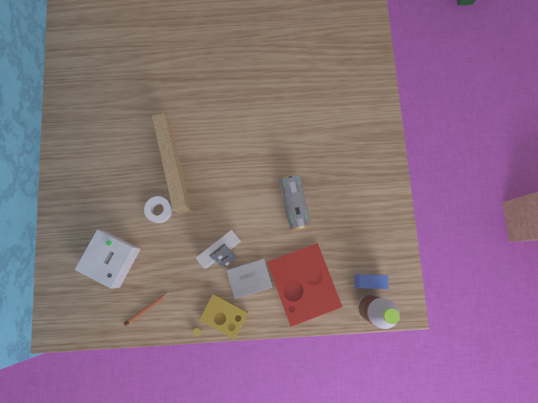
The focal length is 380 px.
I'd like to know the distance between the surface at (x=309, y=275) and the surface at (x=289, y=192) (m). 0.209 metres.
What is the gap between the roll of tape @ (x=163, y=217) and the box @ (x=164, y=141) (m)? 0.013 metres.
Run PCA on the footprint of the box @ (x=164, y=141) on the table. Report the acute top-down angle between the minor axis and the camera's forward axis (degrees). 75 degrees.
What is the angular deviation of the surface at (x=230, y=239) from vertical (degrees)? 89 degrees.
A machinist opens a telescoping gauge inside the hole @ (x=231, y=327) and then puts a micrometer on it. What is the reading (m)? 0.017 metres.
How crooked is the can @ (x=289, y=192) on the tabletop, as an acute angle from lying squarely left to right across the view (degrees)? 79 degrees.
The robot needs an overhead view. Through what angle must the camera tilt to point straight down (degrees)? 10 degrees.
